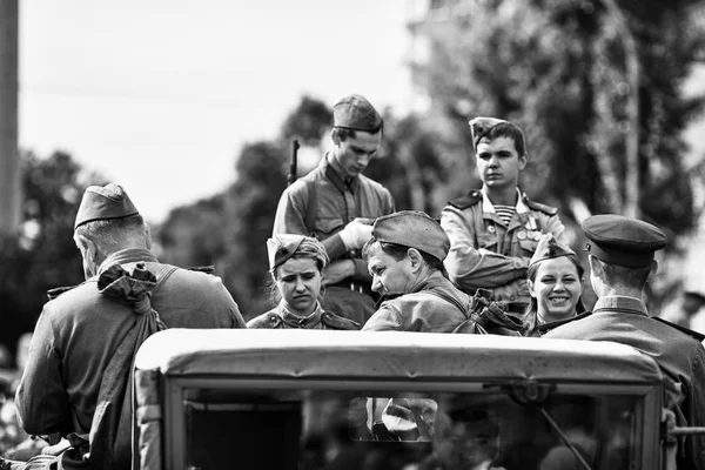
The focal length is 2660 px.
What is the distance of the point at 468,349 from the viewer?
28.9 ft

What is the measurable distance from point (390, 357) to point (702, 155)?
198ft

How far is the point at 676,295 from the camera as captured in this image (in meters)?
52.8

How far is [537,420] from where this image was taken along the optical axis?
8.93 m

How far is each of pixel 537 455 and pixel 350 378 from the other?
0.77 m

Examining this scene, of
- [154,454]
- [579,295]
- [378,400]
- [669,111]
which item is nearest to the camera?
[154,454]

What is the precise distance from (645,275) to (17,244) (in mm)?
69966

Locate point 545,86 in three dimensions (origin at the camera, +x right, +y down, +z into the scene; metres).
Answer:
(4.75, -3.65, 65.45)

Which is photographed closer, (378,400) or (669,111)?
(378,400)

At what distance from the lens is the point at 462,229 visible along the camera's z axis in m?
14.8

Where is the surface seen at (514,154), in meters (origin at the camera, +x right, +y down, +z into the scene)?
(0.90, -0.45, 14.90)

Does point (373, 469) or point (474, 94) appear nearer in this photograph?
point (373, 469)

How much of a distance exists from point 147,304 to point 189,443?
2578 millimetres

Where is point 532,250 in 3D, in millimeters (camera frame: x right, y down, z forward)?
(1006, 88, 14853)

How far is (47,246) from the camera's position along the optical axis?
261 ft

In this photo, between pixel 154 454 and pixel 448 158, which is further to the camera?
pixel 448 158

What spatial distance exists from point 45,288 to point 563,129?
63.4 feet

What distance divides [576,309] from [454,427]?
18.4 ft

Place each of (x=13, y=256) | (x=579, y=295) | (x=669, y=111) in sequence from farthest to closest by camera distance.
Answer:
1. (x=13, y=256)
2. (x=669, y=111)
3. (x=579, y=295)

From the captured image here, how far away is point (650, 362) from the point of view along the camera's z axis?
8.99 meters

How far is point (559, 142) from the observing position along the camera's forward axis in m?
63.7

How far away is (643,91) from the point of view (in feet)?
205

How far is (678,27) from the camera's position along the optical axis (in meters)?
65.0
